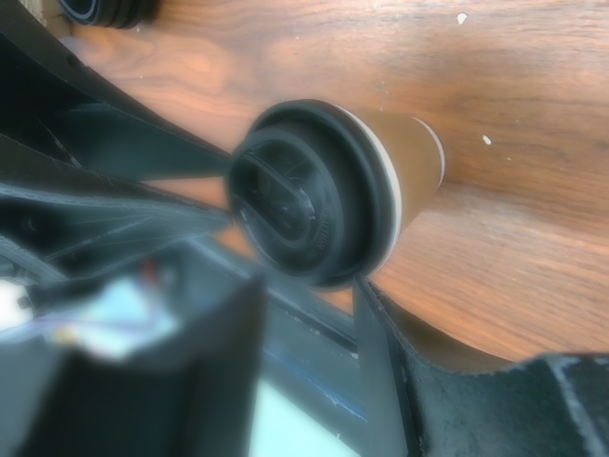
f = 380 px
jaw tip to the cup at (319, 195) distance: 3.4 cm
